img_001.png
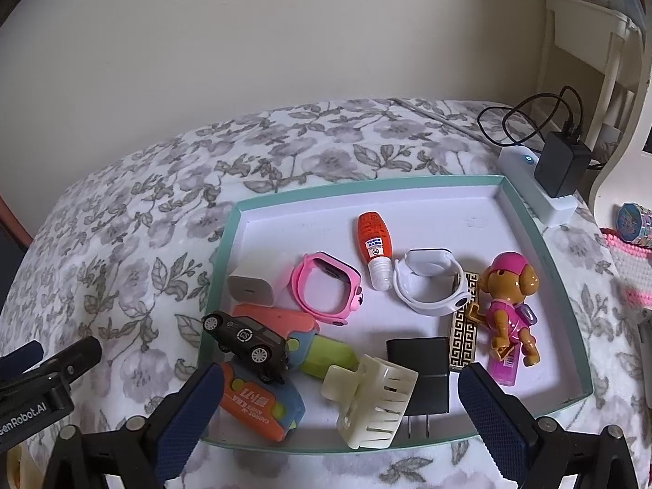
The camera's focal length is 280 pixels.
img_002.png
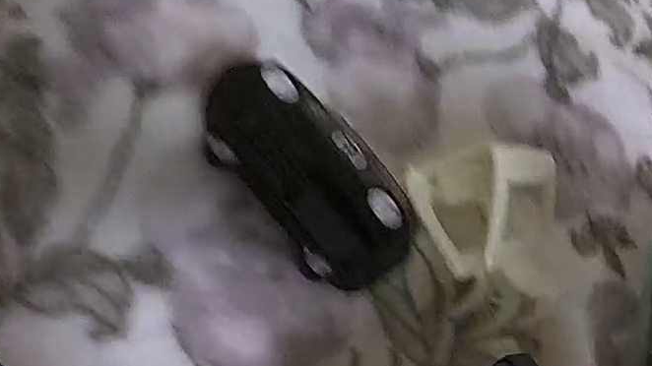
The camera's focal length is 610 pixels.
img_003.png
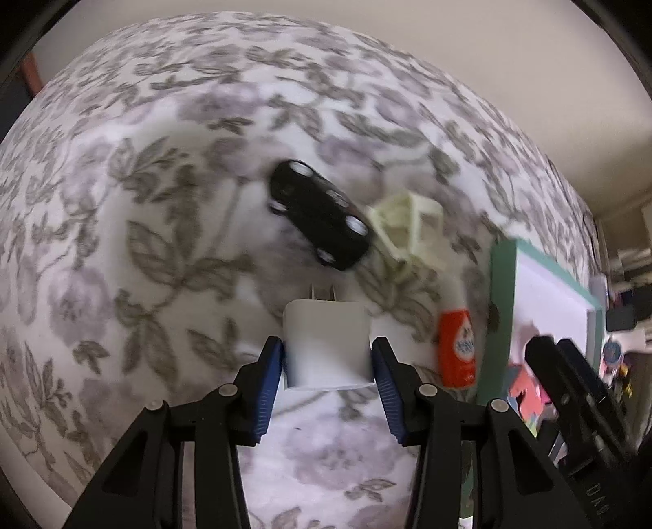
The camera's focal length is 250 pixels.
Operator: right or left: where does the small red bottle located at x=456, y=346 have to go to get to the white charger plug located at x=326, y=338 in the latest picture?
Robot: left
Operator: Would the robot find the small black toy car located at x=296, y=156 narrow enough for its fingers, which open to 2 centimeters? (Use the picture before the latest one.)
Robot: nope
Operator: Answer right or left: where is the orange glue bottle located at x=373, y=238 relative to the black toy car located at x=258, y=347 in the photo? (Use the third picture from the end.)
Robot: right
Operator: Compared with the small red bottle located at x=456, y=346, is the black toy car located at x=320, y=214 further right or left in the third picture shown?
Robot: left
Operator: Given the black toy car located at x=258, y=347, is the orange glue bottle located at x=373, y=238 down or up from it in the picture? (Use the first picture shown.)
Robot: up
